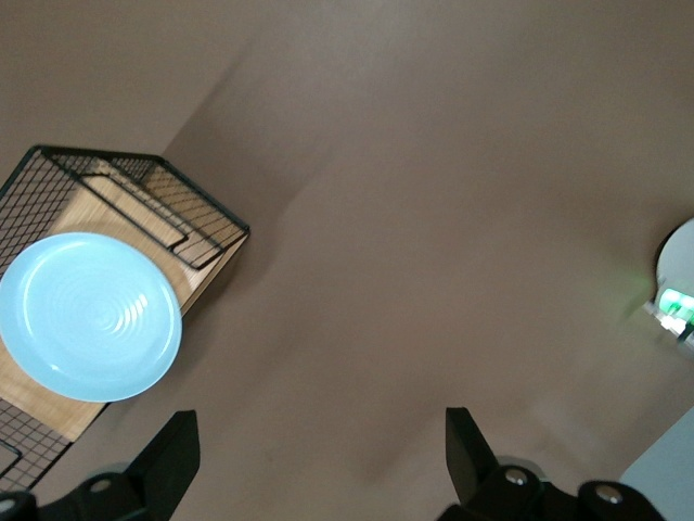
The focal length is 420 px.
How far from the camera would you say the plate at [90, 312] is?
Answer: 43.5cm
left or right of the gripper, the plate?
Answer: left
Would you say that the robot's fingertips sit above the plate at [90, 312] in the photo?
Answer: no
